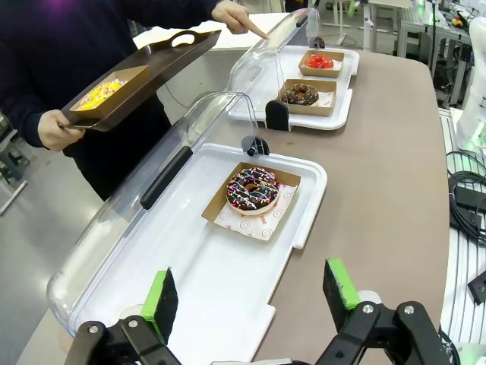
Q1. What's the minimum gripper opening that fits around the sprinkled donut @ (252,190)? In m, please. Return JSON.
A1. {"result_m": 0.089}

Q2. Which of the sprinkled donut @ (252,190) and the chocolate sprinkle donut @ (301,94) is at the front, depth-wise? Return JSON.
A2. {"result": "sprinkled donut"}

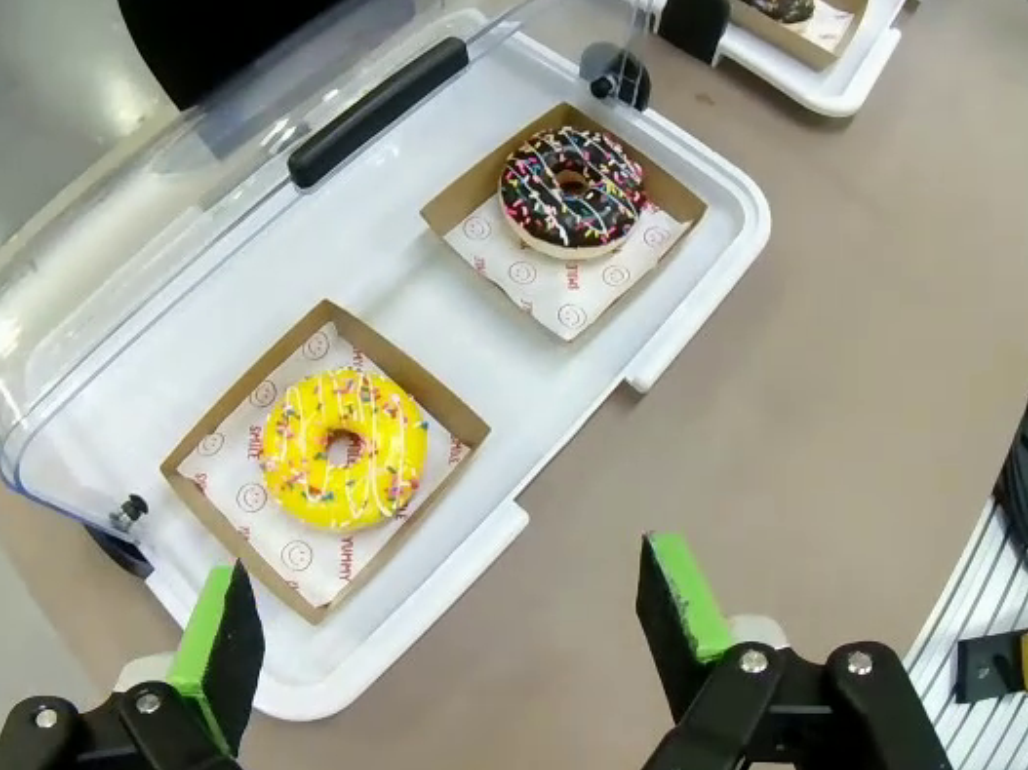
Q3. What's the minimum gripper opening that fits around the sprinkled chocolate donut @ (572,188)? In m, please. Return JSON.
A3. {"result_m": 0.092}

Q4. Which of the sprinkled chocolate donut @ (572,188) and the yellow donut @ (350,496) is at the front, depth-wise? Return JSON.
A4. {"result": "yellow donut"}

